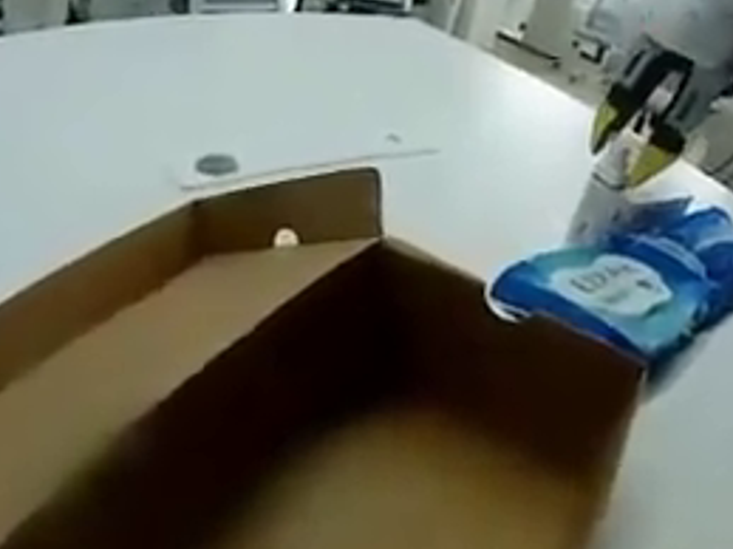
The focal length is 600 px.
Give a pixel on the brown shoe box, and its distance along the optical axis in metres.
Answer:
(222, 437), 0.247 metres

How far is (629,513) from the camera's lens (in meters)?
0.288

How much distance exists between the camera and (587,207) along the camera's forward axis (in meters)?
0.479

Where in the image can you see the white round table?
[38,140]

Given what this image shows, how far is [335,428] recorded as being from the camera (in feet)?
1.027

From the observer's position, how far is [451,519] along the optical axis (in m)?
0.274

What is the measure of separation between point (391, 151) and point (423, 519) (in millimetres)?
427

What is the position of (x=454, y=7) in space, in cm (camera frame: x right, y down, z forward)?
(42.1, -152.4, 314.7)

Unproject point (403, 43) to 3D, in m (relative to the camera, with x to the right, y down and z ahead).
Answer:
(0.048, -0.412, 1.022)

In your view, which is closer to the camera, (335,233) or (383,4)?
(335,233)

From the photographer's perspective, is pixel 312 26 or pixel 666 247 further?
pixel 312 26

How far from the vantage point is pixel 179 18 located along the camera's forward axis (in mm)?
930

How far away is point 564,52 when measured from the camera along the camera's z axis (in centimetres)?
390.1

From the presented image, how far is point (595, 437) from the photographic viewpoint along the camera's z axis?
281 mm

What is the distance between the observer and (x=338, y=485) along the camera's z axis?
0.934ft

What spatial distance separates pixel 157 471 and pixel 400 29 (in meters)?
1.063

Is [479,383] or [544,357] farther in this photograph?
[479,383]

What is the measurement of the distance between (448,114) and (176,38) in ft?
1.462
